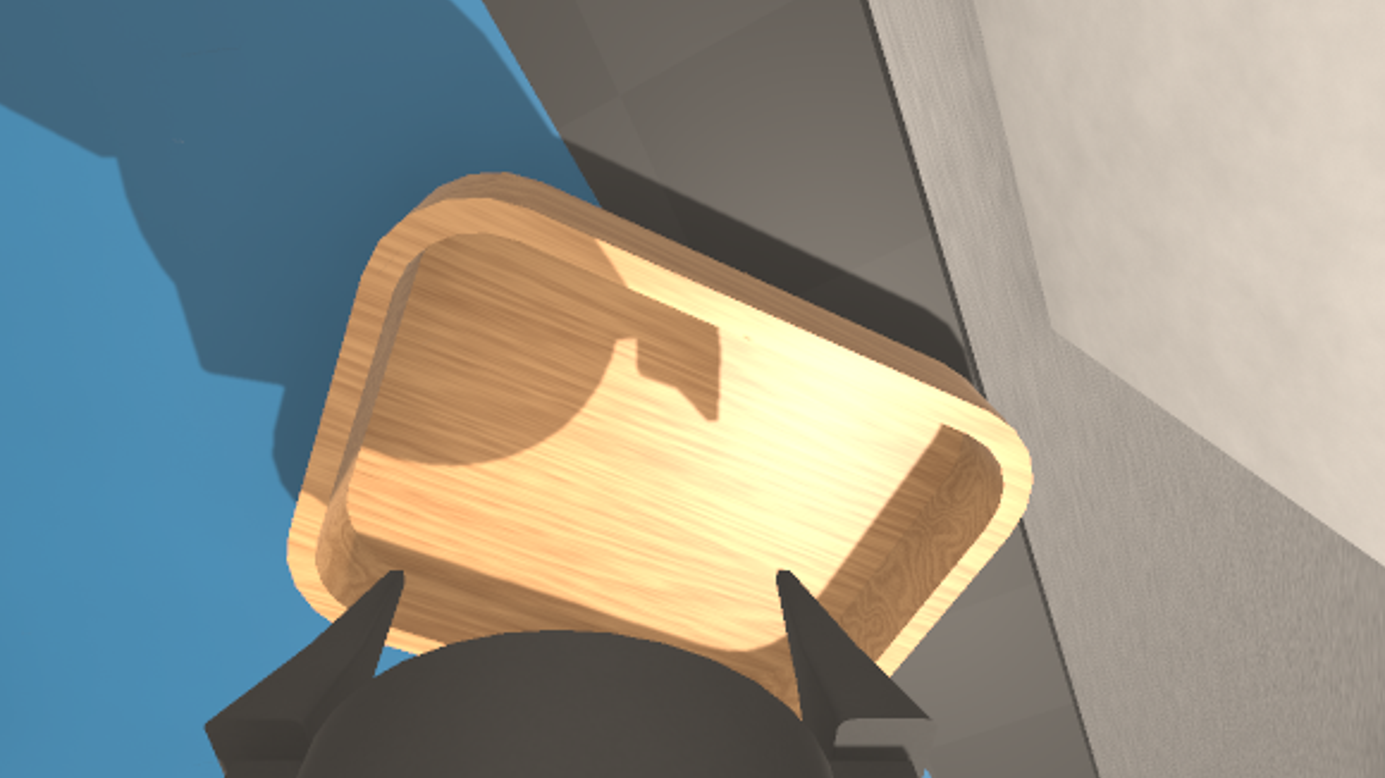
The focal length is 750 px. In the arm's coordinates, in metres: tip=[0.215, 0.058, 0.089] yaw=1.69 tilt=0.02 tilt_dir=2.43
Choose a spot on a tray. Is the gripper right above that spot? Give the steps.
Tray: pixel (636, 445)
Spot straight below the gripper: (595, 481)
Error right in the image ≈ 0.011 m
Error up in the image ≈ 0.011 m
Image right, in the arm's axes = (cos(yaw), sin(yaw)) = (cos(1.69), sin(1.69)) = (-0.119, 0.993)
Image up, in the arm's axes = (-sin(yaw), cos(yaw)) = (-0.993, -0.119)
Move = error right × image right + error up × image up = 0.011 × (-0.119, 0.993) + 0.011 × (-0.993, -0.119) = (-0.012, 0.010) m
Goal = tip + move = (0.215, 0.058) + (-0.012, 0.010) = (0.203, 0.068) m
Length of the move = √((-0.012)² + 0.010²) = 0.016 m
Lined up (within 0.02 m)? 0.016 < 0.02, so yes
